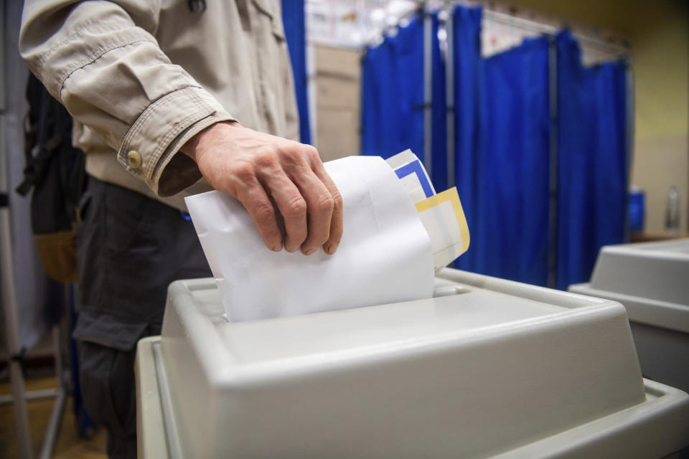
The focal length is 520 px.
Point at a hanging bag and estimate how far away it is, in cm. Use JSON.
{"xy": [52, 181], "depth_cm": 100.6}
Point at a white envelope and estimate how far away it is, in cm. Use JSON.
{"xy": [321, 277], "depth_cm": 46.7}
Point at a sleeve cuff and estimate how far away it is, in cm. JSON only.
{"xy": [169, 138], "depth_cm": 49.4}
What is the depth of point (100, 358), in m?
0.698
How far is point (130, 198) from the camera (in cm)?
69.9
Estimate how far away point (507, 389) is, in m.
0.394
